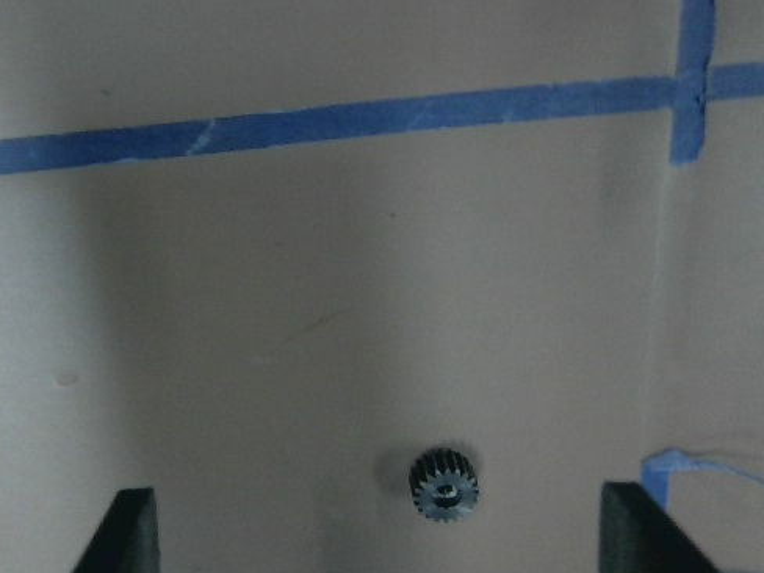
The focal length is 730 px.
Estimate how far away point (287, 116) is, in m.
0.20
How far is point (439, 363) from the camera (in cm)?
23.1
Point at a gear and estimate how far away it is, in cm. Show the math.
Position in the image: (443, 479)
Endpoints: (436, 448), (451, 520)
Apparent size = √((451 − 436)² + (520 − 448)²) = 74 px
Real size ≈ 2.3 cm
Depth = focal length × real size ÷ apparent size = 730 × 2.3 ÷ 74 = 22.7 cm
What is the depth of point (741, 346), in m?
0.23
